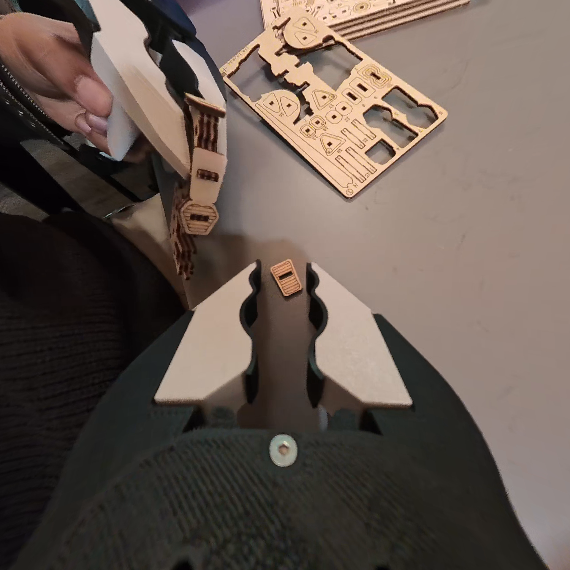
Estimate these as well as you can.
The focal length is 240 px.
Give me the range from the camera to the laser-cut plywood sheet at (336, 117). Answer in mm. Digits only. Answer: 178
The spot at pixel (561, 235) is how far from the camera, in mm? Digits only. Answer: 137
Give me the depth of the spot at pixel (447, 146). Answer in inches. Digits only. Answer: 6.5
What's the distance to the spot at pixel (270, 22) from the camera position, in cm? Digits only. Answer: 21.6
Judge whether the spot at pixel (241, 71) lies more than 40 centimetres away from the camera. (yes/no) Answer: no
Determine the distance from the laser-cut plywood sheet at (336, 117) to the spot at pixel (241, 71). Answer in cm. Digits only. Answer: 11.3
